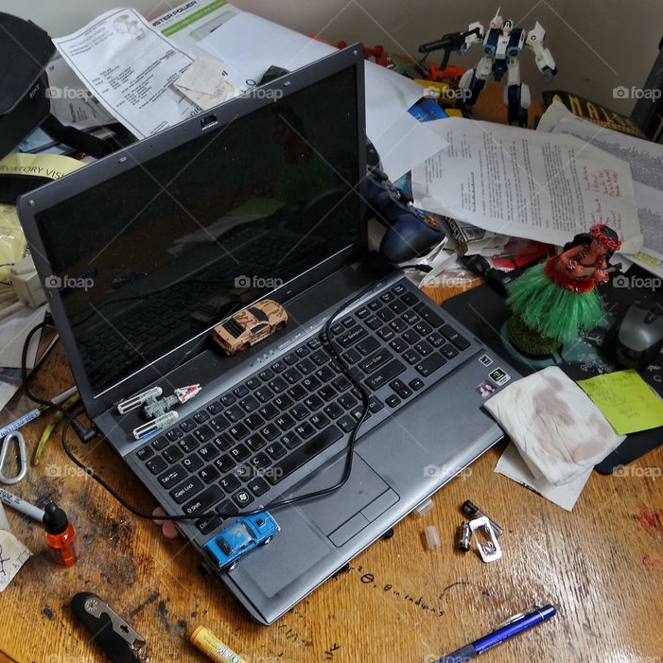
<question>how far away is the black cable at (x=270, y=505) from the laptop lid at (x=200, y=225)
Report lengths in inches. Number only.</question>
<answer>10.0</answer>
<question>From the viewpoint of this shot, is the laptop keyboard at (x=301, y=404) under 70 inches away? True or false?</question>
<answer>True</answer>
<question>I'd like the distance from the camera to the laptop lid at (x=200, y=225). Report lengths in inches. Number only.</question>
<answer>35.9</answer>
<question>How far away from the viewer does the black cable at (x=270, y=505) sit in inches? Number only.</question>
<answer>33.7</answer>
<question>Find the real distance, not the image one, between the laptop keyboard at (x=301, y=404) and the laptop at (x=283, y=387). Report lengths in inches. Number only.</question>
<answer>0.9</answer>
<question>In this picture, how far from the camera is the laptop at (x=283, y=387) in inches? Number only.</question>
<answer>36.7</answer>
